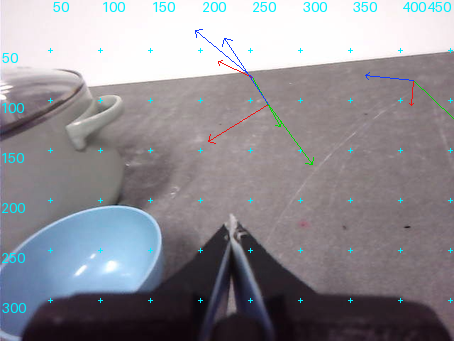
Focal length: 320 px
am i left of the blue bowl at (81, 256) No
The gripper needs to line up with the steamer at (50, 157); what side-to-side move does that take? 151 millimetres left
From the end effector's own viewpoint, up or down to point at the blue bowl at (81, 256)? Down
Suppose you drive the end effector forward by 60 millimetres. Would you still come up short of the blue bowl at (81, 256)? Yes
